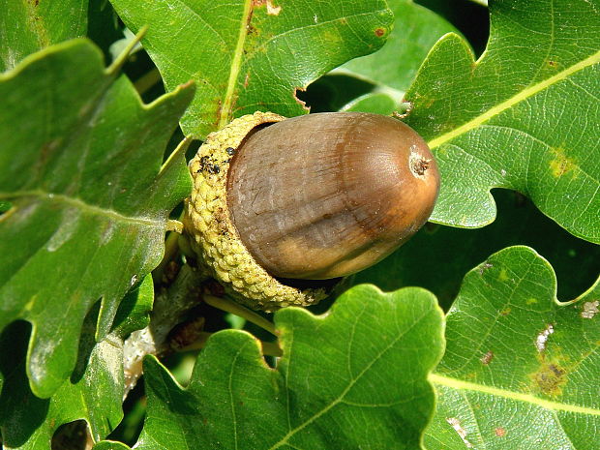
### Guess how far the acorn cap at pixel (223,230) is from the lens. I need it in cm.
about 12.1 cm

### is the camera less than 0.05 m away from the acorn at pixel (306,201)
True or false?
false

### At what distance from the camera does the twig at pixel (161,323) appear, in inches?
about 5.2 in

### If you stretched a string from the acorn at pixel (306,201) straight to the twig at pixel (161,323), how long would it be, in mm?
about 28 mm

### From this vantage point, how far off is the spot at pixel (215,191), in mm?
about 122 mm

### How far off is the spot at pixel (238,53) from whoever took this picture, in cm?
about 13.2 cm

